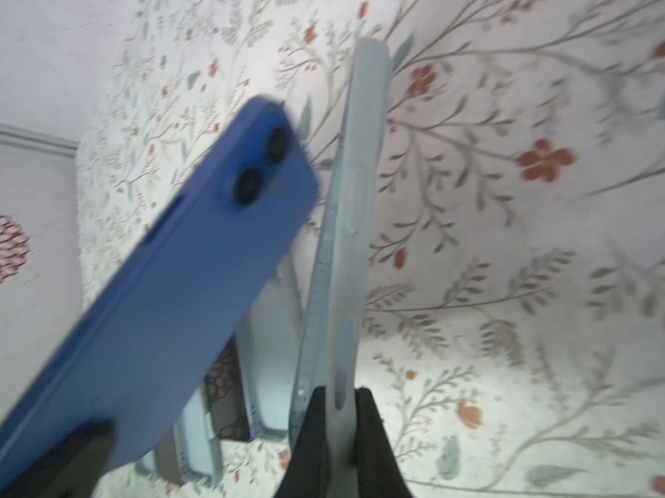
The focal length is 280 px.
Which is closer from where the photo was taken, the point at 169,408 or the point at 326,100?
the point at 169,408

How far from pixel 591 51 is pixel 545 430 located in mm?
149

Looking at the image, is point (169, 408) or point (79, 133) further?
point (79, 133)

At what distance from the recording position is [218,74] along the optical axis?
0.959 ft

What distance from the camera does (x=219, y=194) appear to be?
96mm

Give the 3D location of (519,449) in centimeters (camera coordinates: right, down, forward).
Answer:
(8.4, 8.4, 12.5)

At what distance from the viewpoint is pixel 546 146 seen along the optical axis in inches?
4.66

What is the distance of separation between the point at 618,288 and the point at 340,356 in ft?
0.37

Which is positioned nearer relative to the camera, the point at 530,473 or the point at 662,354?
the point at 662,354

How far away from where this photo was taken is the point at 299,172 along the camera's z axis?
0.417 ft

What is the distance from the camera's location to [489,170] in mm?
133

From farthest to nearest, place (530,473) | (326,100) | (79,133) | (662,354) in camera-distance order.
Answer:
(79,133) > (326,100) > (530,473) > (662,354)

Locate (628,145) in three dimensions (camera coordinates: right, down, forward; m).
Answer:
(0.113, -0.037, 0.102)

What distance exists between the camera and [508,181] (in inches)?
5.02

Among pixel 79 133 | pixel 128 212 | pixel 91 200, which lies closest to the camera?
pixel 128 212

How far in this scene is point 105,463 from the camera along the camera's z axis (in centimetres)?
10.1

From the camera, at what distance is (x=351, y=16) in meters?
0.18

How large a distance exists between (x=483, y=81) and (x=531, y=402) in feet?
0.46

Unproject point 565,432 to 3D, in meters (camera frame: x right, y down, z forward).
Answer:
(0.097, 0.071, 0.115)

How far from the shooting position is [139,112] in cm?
43.7

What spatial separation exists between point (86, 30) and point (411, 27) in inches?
25.13

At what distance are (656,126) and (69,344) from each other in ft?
0.67
